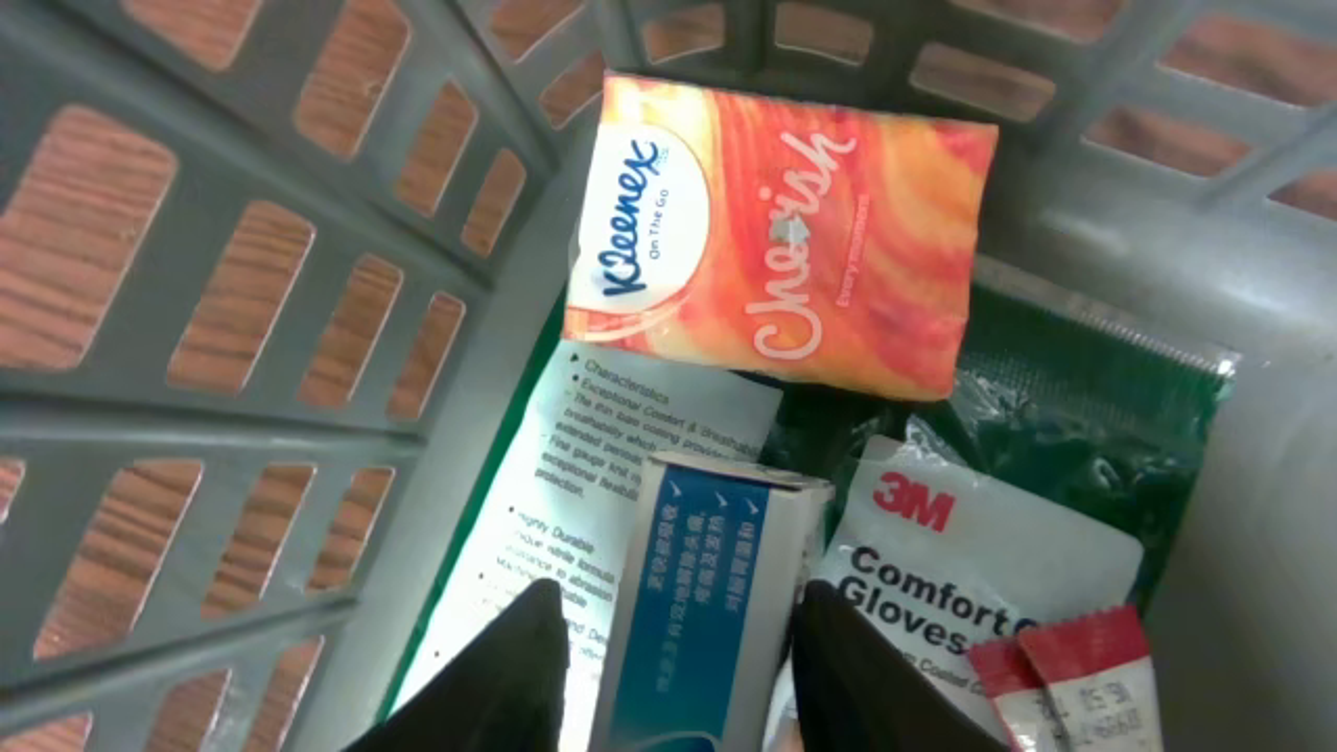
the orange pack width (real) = 4.9 cm.
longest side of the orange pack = 7.2 cm.
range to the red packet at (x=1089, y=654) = 12.6 cm.
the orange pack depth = 12.3 cm.
